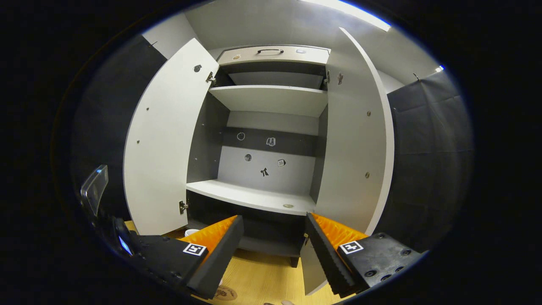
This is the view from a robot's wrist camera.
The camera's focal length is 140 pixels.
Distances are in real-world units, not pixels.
> Estimate the distance that separates the spot at pixel column 167, row 117 and the spot at pixel column 355, row 148. No need to be exact.
approx. 47 centimeters
> What's the spatial distance between the spot at pixel column 194, row 200 and the spot at pixel column 204, row 215? No need to be exact.
approx. 16 centimeters
> Estimate depth: the spot at pixel column 300, row 229. No need to be exact.
approx. 61 centimeters
> what is distance of the spot at pixel column 167, row 117 to the camera
No need to be exact.
approx. 29 centimeters
> Which is farther from the spot the photo was taken from, the spot at pixel column 180, row 101 or the spot at pixel column 204, row 215?
the spot at pixel column 204, row 215
